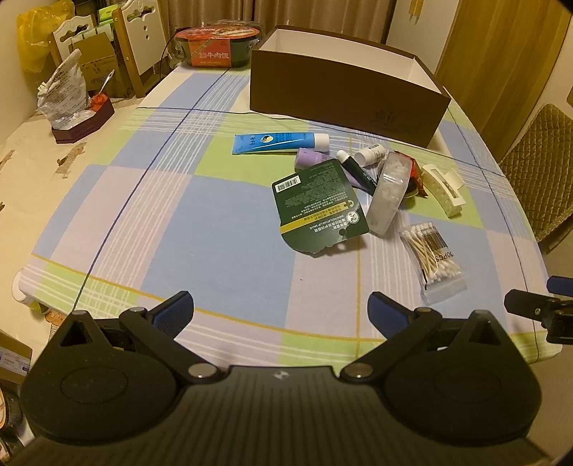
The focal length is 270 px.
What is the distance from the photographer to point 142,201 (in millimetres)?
300

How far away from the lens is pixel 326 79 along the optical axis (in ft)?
1.21

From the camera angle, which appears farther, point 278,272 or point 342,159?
point 342,159

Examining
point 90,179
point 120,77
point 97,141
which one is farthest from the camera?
point 120,77

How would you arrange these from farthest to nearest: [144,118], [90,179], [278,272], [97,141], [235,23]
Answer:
[97,141]
[235,23]
[144,118]
[90,179]
[278,272]

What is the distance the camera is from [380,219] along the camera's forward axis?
278 mm

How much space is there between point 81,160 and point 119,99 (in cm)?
43.4

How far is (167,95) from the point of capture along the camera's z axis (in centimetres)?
46.4

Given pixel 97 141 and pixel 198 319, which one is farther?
pixel 97 141

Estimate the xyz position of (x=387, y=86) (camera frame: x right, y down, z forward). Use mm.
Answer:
(168, -224, 353)

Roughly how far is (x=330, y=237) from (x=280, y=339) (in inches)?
4.48

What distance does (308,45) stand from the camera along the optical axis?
51.4cm

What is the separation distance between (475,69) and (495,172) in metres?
0.51

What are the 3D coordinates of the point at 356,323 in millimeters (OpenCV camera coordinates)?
(72, 91, 237)

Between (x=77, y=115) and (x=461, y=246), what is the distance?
4.132 feet

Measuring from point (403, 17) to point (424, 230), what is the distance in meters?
1.31

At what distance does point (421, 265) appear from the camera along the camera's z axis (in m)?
0.27

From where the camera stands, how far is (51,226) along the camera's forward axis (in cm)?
26.1

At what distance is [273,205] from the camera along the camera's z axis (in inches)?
12.34

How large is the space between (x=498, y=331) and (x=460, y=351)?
26 millimetres

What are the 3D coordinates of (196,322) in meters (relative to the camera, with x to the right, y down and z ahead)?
(-0.077, 0.085, 0.224)

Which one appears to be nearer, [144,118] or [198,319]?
[198,319]

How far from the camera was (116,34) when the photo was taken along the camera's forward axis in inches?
28.95
